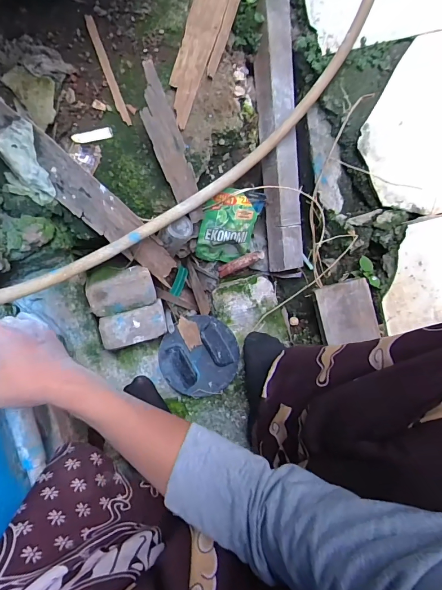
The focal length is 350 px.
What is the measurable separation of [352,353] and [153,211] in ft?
1.215

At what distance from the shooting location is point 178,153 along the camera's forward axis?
1.716 ft

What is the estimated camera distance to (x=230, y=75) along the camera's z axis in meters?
0.554

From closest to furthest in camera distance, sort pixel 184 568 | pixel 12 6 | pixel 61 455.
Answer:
1. pixel 184 568
2. pixel 61 455
3. pixel 12 6

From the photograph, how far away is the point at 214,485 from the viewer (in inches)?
12.85

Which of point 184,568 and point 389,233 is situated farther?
point 389,233

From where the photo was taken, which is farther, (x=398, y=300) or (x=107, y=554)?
(x=398, y=300)

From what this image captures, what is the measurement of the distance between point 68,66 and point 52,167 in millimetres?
145

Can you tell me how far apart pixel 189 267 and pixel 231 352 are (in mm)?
204

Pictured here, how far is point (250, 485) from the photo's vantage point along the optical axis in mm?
327

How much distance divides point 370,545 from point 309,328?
0.412m

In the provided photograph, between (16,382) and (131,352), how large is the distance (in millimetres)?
294

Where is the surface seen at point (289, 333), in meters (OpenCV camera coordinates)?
(0.125, 0.070, 0.638)

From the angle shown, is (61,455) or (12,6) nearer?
(61,455)

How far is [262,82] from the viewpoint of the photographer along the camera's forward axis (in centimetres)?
58.7

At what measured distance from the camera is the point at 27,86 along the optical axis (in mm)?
491

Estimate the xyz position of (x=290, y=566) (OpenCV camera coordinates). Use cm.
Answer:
(5.6, 21.8, 27.9)

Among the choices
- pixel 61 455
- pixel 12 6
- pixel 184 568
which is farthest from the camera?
pixel 12 6

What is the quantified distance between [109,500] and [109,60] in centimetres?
58.9

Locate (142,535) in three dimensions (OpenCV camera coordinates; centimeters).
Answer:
(-8.1, 25.0, 36.3)

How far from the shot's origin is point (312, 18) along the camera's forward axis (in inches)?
22.40

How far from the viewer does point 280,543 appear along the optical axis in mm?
288

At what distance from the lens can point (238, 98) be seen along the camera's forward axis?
567 mm
